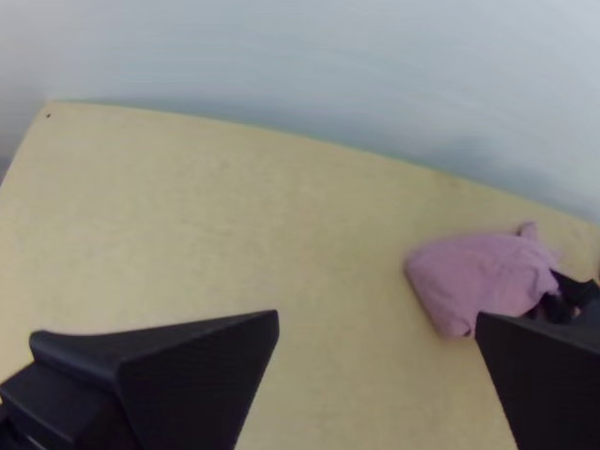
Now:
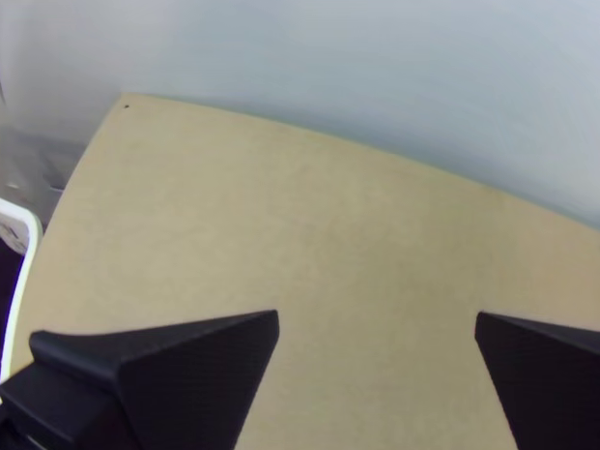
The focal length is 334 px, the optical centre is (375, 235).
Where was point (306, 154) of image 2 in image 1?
[232, 150]
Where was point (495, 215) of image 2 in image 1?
[452, 204]
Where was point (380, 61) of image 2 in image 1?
[307, 38]
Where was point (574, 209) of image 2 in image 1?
[543, 192]
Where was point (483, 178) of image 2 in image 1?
[439, 164]
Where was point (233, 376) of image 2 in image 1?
on the gripper
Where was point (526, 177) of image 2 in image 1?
[487, 160]
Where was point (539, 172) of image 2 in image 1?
[502, 154]
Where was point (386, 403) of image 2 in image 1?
[333, 429]
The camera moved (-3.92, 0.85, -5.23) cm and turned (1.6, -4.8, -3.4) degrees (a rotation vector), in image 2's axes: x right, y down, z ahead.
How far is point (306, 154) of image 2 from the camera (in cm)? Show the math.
In image 1: (232, 150)
Lens distortion: too large to triangulate
Depth ~ 41.7 cm
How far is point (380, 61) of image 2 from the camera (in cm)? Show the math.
In image 1: (307, 38)
Lens distortion: too large to triangulate
Depth ~ 36.4 cm
